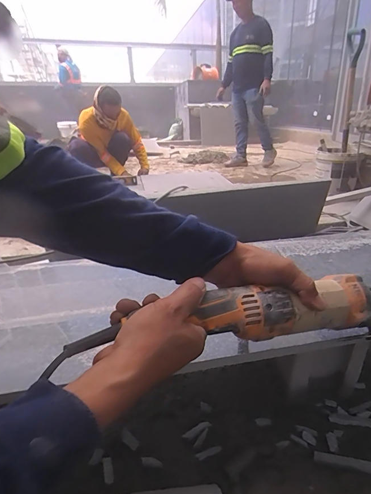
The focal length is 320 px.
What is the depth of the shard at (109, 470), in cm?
49.3
